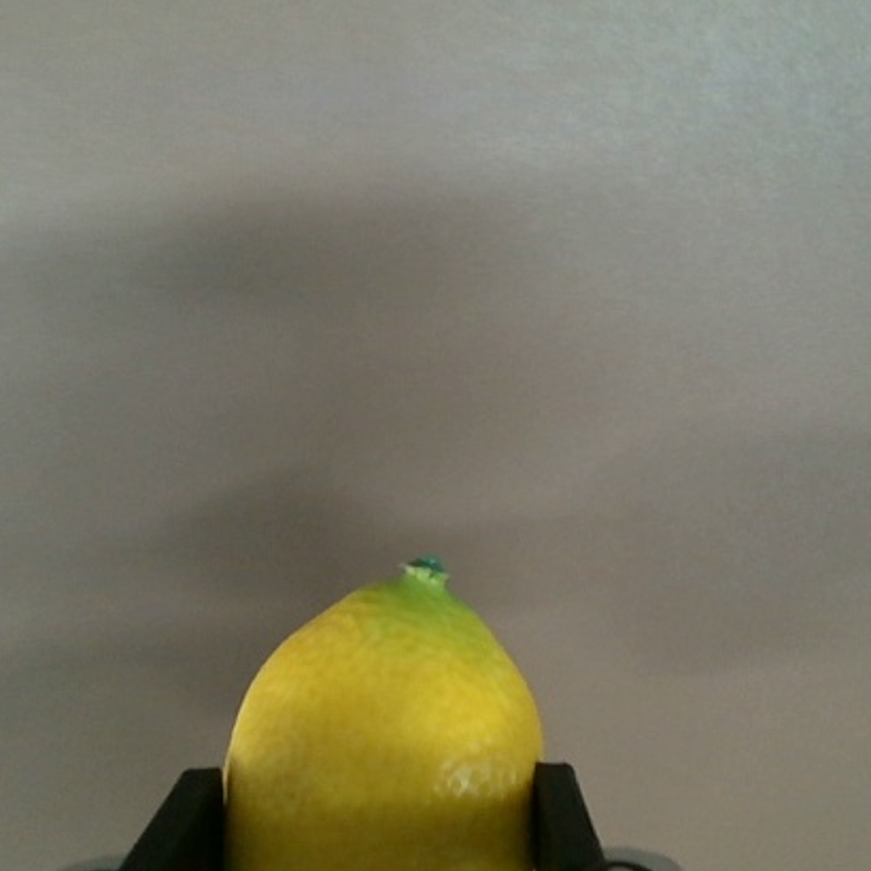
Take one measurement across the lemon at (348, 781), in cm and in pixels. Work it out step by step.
Physical size ≈ 5.3 cm
Opposite edges: (225, 774), (530, 792)
Size in the image = √((530 − 225)² + (792 − 774)²) = 306 px
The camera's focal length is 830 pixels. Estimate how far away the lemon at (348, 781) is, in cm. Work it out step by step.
Distance = focal length × physical size ÷ size in the image = 830 × 5.3 ÷ 306 = 14.4 cm
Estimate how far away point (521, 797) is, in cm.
13.9
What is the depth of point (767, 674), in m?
0.283
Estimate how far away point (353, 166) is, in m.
0.232
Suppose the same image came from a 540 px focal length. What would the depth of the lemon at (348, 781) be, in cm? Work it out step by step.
Distance = focal length × physical size ÷ size in the image = 540 × 5.3 ÷ 306 = 9.4 cm
